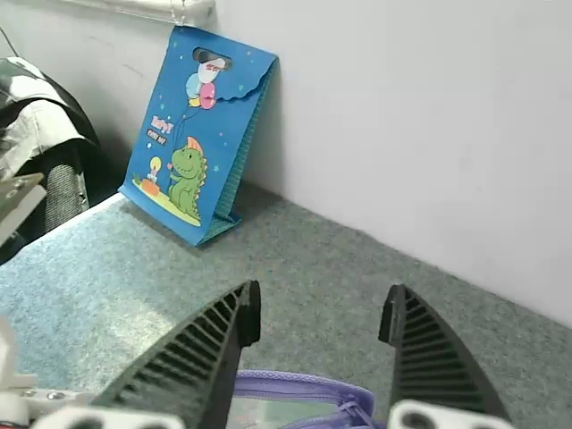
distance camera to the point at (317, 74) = 47.0cm
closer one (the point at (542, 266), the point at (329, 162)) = The point at (542, 266)
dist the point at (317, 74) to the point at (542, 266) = 32.0cm
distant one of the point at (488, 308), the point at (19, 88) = The point at (19, 88)
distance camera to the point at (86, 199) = 70.3cm
